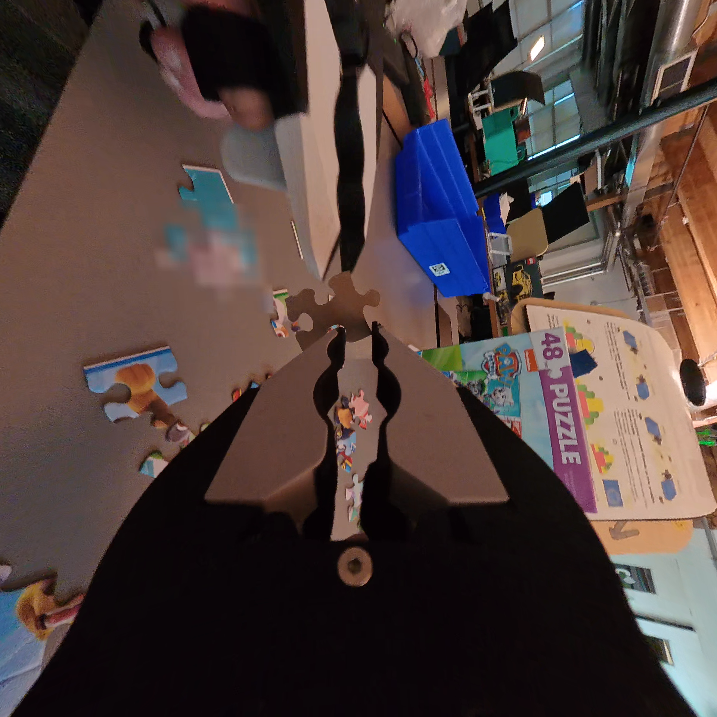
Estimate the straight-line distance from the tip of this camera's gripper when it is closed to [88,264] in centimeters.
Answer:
14.6

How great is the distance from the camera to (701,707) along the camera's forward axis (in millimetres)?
4351

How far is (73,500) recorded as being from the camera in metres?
0.140

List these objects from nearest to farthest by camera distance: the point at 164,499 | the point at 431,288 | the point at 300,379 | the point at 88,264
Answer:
the point at 164,499
the point at 300,379
the point at 88,264
the point at 431,288

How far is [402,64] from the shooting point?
0.513 meters

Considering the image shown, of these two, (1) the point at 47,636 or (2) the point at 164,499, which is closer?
(2) the point at 164,499

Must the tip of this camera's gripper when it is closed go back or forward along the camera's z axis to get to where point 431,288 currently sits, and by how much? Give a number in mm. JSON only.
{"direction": "forward", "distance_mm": 507}

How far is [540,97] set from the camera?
254.7cm

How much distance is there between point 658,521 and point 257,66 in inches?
23.57

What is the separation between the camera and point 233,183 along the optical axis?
0.803ft

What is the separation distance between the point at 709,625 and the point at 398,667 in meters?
8.069

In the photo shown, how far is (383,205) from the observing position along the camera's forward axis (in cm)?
50.0

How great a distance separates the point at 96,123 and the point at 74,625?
23.8 cm

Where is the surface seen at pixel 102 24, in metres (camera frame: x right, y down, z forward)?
(-0.153, -0.200, 0.179)

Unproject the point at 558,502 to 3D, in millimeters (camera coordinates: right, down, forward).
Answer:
(42, 30, 63)

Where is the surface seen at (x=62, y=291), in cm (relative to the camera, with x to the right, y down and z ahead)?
(-14.5, -3.3, 14.7)

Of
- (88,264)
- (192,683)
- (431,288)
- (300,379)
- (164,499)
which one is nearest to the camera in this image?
(192,683)

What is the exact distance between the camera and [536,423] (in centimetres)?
31.2

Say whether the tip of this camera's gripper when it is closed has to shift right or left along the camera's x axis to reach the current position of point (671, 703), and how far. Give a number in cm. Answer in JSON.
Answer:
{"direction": "right", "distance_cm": 4.1}

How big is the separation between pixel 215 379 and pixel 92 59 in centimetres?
19.7

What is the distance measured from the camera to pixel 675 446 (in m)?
0.426

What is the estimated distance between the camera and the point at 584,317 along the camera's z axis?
45.3cm

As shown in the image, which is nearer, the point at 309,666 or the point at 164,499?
the point at 309,666

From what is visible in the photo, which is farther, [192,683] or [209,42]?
[209,42]

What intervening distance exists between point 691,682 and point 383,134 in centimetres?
842.0

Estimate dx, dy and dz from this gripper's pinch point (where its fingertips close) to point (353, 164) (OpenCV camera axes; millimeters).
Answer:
(-3, -89, 9)

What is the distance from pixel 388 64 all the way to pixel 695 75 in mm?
6853
